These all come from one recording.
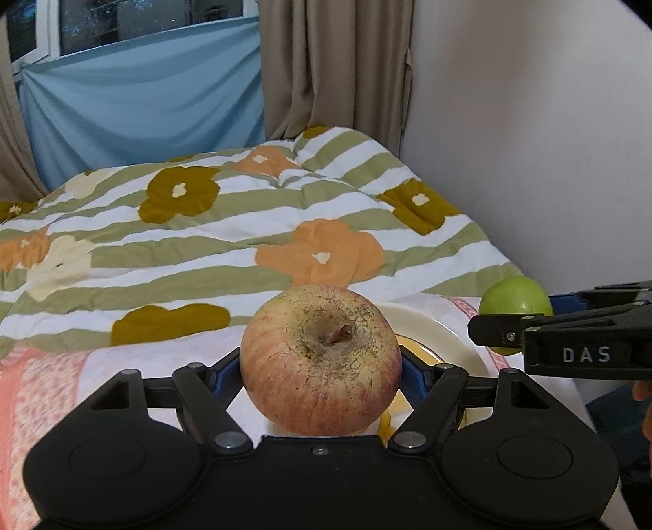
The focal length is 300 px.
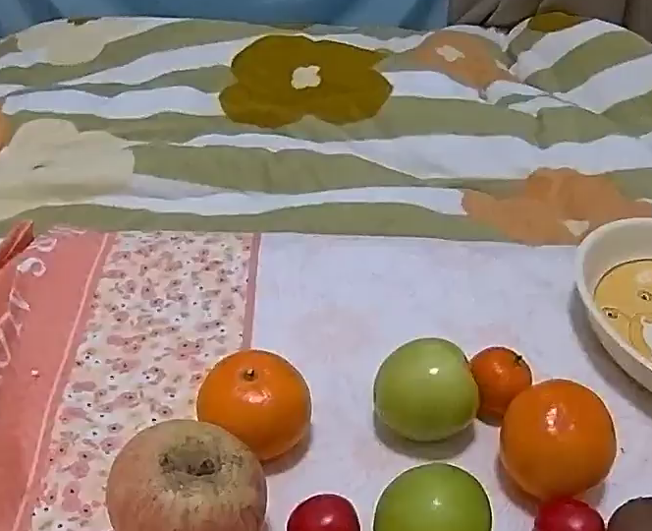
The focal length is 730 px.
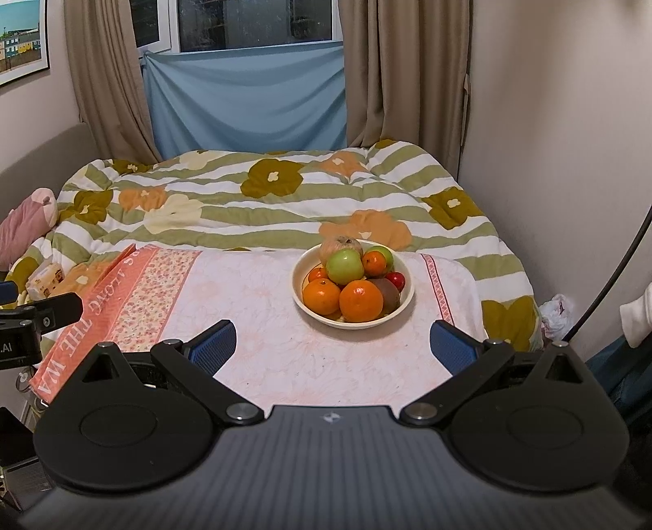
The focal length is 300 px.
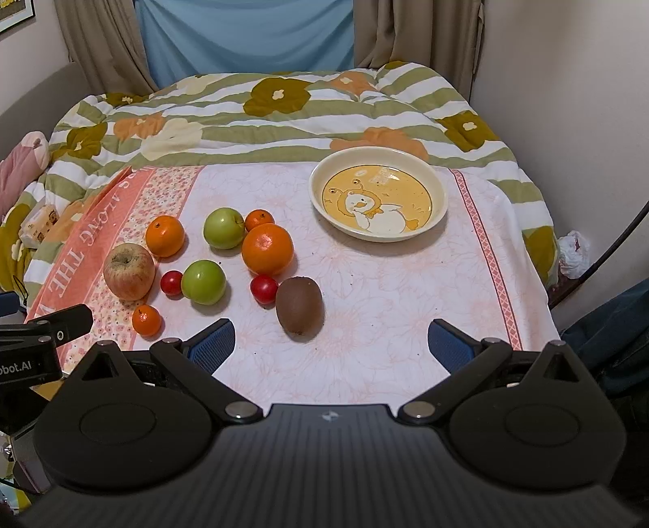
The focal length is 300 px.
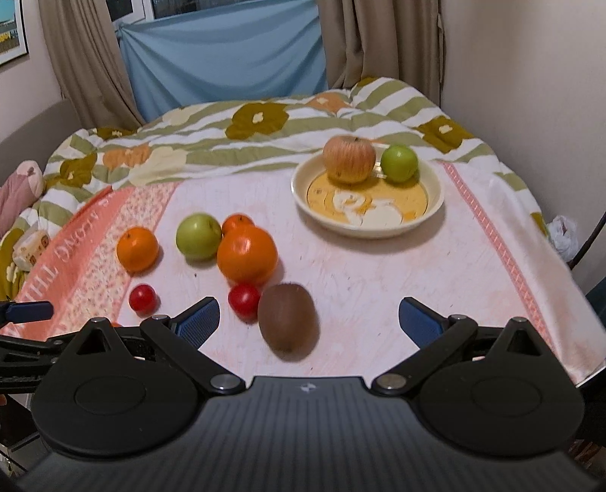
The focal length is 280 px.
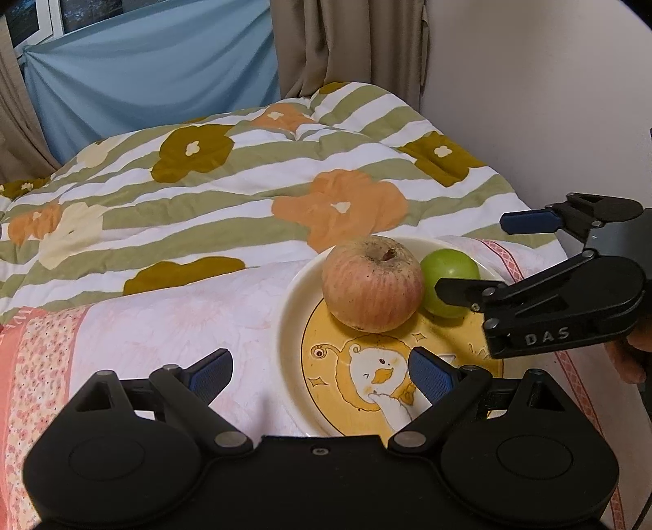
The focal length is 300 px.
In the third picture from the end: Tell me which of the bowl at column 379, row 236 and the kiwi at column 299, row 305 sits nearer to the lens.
The kiwi
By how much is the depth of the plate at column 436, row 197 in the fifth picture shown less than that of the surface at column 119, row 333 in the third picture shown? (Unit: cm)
8.5 centimeters
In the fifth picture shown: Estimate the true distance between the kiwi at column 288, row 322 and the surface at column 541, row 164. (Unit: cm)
102.0 centimeters
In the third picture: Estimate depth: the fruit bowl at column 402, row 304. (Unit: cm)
46.2 centimeters
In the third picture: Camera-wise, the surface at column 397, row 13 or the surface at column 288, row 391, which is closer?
The surface at column 288, row 391
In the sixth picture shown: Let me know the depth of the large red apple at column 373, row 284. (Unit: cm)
18.7 centimeters
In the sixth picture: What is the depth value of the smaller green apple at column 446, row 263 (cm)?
21.5 centimeters
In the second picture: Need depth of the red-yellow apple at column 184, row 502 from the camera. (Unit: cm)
27.8 centimeters
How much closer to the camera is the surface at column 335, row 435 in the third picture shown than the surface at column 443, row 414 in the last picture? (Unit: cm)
2.1 centimeters
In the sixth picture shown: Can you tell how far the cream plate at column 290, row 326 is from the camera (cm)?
21.7 centimeters
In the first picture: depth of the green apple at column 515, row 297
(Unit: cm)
15.3 centimeters
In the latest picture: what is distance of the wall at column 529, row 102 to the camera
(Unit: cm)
63.0 centimeters
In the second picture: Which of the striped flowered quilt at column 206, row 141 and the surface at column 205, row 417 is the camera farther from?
The striped flowered quilt at column 206, row 141
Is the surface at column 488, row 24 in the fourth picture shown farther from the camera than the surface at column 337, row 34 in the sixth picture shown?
Yes
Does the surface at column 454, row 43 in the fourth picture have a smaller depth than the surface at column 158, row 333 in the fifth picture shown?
No
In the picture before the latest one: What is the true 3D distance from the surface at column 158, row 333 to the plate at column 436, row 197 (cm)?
33.3 centimeters
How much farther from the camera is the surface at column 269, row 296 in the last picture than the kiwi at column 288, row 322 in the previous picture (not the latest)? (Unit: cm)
4.3 centimeters
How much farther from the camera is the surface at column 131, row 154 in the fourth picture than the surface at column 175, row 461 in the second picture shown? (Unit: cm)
58.1 centimeters
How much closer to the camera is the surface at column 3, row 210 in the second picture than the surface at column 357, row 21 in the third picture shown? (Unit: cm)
14.9 centimeters
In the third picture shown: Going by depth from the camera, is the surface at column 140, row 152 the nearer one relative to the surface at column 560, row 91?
No
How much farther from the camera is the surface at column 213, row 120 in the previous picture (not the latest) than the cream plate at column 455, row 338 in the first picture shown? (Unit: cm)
80.1 centimeters
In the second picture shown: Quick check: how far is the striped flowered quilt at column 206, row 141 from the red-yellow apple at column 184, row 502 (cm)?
79.7 centimeters
